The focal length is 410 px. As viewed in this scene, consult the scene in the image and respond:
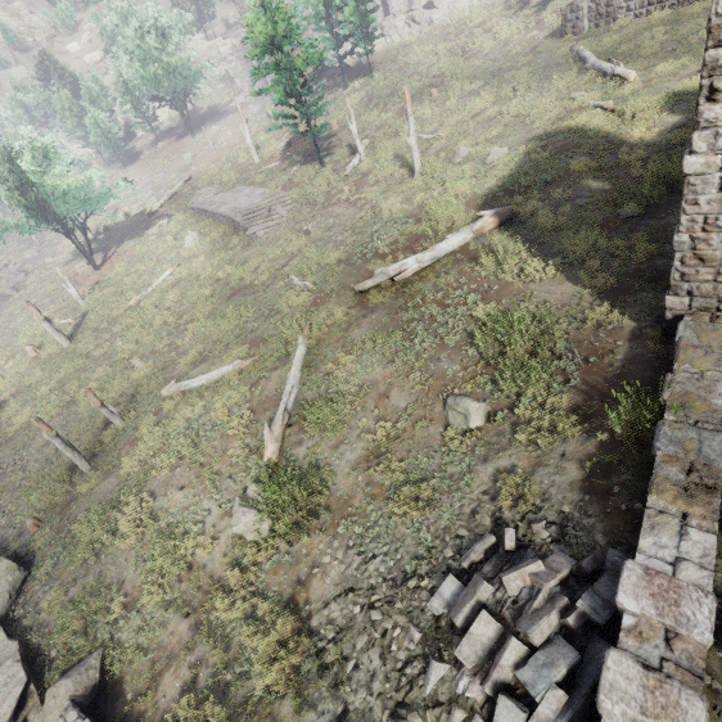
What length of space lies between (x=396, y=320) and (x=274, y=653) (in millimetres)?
8470

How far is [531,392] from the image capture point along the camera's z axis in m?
8.59

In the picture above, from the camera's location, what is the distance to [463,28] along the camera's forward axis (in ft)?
109

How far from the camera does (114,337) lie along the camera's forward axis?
22632mm

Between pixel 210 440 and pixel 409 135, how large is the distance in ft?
52.4

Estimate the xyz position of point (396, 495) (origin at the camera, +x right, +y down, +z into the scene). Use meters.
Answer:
(0.72, 2.69, 8.23)

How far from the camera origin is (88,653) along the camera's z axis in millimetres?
9012

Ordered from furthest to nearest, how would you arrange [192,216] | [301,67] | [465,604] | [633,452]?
1. [192,216]
2. [301,67]
3. [633,452]
4. [465,604]

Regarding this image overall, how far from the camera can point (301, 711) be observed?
6264mm

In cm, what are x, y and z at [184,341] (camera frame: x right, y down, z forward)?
(-748, -85, 1786)

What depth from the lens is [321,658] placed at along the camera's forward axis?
6.63 m

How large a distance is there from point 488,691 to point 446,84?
1262 inches

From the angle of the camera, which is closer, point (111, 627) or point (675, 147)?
point (111, 627)

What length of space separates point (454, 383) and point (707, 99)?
6556 mm

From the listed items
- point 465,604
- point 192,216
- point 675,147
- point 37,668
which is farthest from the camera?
point 192,216

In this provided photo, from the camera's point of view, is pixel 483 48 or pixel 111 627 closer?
pixel 111 627

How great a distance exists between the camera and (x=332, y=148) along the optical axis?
97.4ft

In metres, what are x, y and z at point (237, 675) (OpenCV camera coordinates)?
(-2.14, 5.45, 7.26)

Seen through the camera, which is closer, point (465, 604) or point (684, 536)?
point (684, 536)

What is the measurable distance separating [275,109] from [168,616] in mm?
51636

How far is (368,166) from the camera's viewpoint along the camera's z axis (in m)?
23.8

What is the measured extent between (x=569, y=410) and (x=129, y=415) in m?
14.4

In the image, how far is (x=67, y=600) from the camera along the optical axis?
1024 centimetres
